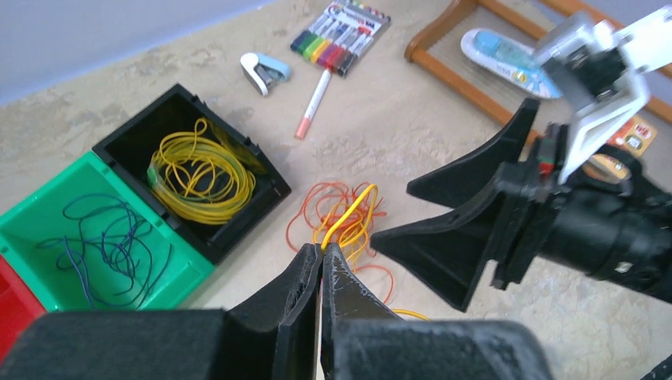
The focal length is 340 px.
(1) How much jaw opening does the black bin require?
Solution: 0.118 m.
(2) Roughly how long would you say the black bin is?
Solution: 0.182 m.
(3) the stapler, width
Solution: 0.055 m.
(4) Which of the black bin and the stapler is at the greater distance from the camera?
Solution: The stapler.
